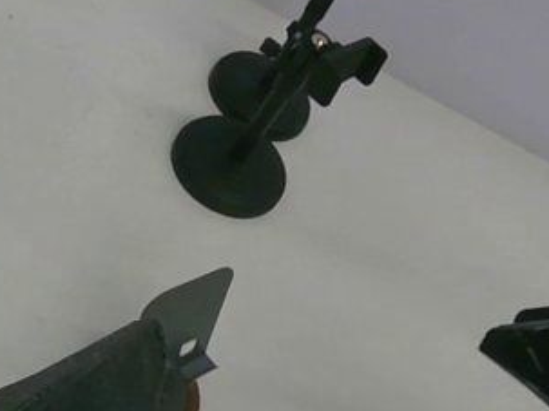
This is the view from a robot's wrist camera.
**how far apart the surface at [28, 303] and the surface at [267, 145]
(A) 28 cm
(B) 13 cm**
(A) 28 cm

**distance from the surface at [26, 410] to the surface at [283, 145]?
(A) 704 cm
(B) 66 cm
(C) 320 cm
(D) 145 cm**
(B) 66 cm

**Which one's nearer, the surface at [352, 390] or the surface at [26, 410]?
(A) the surface at [26, 410]
(B) the surface at [352, 390]**
(A) the surface at [26, 410]

**I want to know how far the surface at [352, 390] is from the surface at [142, 194].
(A) 25 cm
(B) 13 cm**
(A) 25 cm

**I'm trying to tell which is farther from the camera, the surface at [28, 303] or the surface at [142, 194].
(A) the surface at [28, 303]
(B) the surface at [142, 194]**
(B) the surface at [142, 194]

**So how far away from us is the surface at [252, 319] in this picture?
(A) 38 cm
(B) 99 cm
(C) 23 cm
(D) 61 cm**
(D) 61 cm

